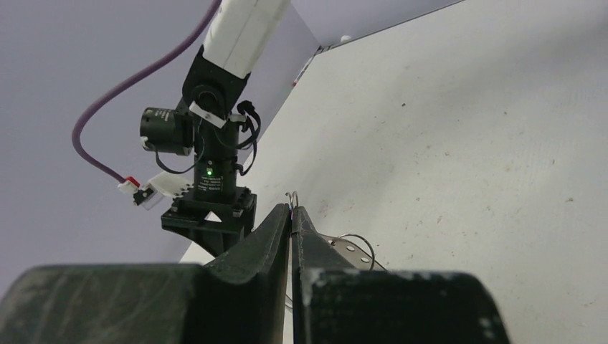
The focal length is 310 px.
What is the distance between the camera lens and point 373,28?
87.7 centimetres

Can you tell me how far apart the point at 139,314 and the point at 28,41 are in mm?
744

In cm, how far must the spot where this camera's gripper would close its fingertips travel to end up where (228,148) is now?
26.3

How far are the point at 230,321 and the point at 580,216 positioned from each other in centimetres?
36.5

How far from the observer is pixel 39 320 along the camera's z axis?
3.1 centimetres

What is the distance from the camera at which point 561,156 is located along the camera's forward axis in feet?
1.09

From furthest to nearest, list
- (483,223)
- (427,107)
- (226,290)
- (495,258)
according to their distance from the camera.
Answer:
(427,107), (483,223), (495,258), (226,290)

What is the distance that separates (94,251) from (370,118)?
622 millimetres

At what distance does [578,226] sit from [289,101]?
0.71 meters

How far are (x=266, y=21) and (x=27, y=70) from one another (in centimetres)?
52.3

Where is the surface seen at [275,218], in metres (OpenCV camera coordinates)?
(-0.010, 0.017, 0.122)

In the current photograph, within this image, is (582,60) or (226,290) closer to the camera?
(226,290)

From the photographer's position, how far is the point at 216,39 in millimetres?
305

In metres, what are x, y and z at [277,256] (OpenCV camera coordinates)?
(-0.007, 0.024, 0.093)

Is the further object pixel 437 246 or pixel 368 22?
pixel 368 22

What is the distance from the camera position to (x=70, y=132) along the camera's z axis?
1.957ft

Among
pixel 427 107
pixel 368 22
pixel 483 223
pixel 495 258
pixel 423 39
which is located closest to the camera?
pixel 495 258

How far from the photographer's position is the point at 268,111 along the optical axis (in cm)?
91.1

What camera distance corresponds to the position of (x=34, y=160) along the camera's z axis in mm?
562

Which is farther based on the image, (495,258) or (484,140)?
(484,140)

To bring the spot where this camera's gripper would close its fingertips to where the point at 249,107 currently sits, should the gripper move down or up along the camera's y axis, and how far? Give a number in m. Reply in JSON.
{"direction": "up", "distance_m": 0.105}

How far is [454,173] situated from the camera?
0.40 meters

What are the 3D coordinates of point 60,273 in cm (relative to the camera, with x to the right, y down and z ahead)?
(-2.7, 1.1, 3.4)

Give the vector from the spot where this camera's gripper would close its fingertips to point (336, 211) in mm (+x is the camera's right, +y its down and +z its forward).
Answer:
(60, 40, 346)

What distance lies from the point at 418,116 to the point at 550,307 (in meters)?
0.33

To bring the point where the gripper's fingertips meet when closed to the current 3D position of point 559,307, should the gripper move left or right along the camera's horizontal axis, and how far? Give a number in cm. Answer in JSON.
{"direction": "right", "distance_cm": 22.4}

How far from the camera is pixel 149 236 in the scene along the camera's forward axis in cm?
70.7
